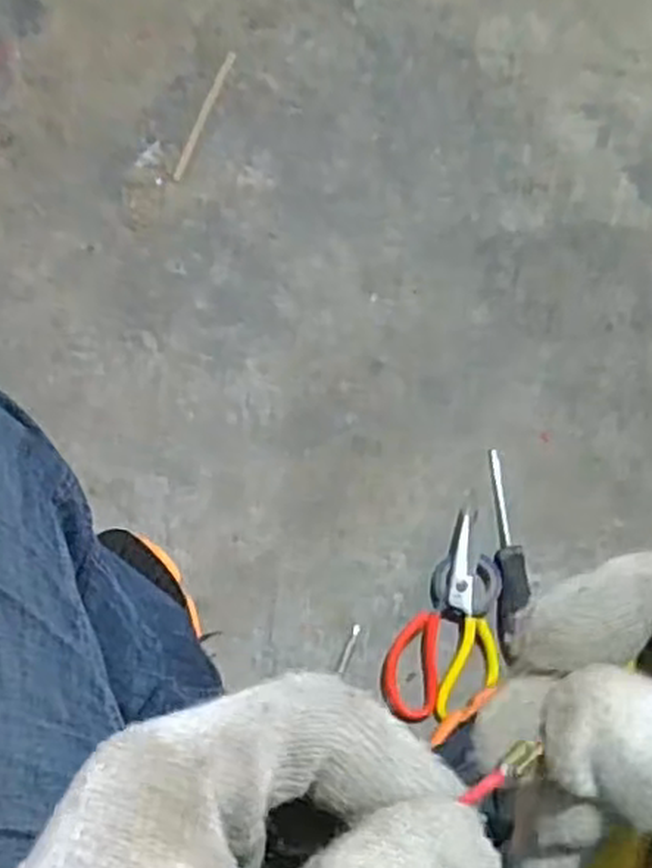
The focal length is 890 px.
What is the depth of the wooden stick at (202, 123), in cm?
89.3
